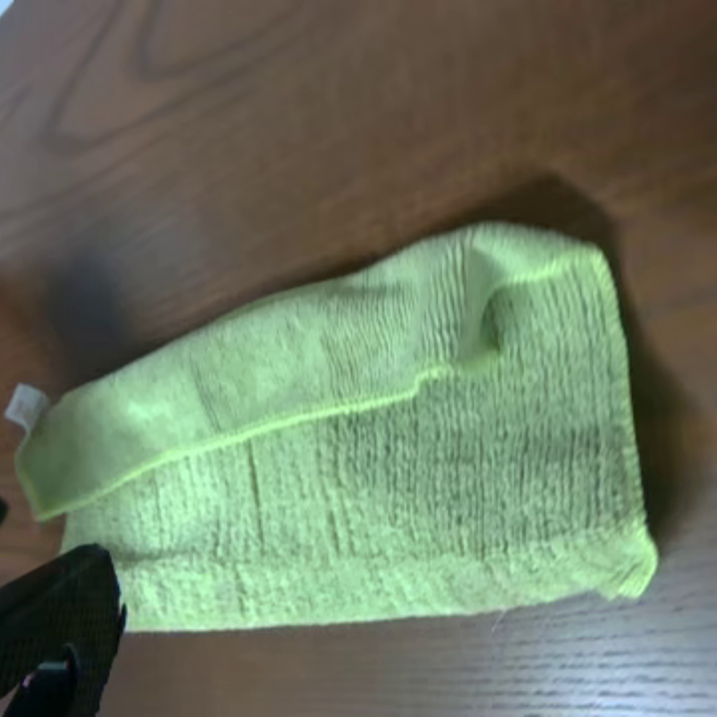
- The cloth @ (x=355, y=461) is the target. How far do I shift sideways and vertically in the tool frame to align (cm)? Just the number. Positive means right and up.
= -2.2, -4.8
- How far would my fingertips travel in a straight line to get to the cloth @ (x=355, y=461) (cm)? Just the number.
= 11.8
